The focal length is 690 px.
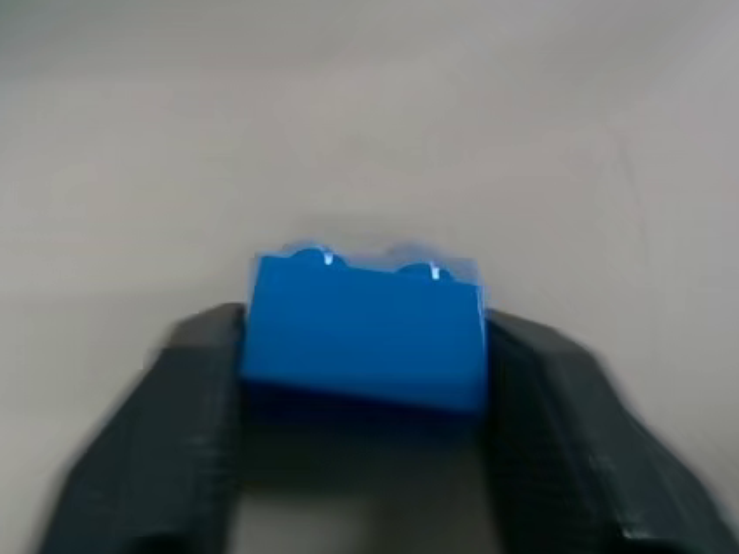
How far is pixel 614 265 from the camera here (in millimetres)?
110

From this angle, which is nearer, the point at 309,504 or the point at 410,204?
the point at 309,504

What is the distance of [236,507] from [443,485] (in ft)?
0.084

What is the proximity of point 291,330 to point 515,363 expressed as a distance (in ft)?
0.093

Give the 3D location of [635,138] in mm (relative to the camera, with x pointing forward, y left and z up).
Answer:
(134, -50, 26)

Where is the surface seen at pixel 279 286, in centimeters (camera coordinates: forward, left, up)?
(9.4, 1.3, -0.1)

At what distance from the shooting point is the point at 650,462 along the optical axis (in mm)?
69

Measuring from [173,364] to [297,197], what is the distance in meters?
0.042

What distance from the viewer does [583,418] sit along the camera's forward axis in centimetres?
7.2

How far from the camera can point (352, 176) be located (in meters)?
0.116

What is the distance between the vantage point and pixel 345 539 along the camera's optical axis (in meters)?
0.083

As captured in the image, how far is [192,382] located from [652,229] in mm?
82

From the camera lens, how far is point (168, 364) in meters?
0.079

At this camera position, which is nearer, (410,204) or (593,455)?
(593,455)

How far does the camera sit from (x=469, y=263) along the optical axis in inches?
4.05

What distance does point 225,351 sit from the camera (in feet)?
0.270

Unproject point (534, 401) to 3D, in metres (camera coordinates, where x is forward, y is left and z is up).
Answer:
(0.078, -0.018, -0.014)

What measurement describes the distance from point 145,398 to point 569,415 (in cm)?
4.5

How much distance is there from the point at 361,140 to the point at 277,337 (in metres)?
0.049

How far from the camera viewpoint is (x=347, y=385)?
0.087m
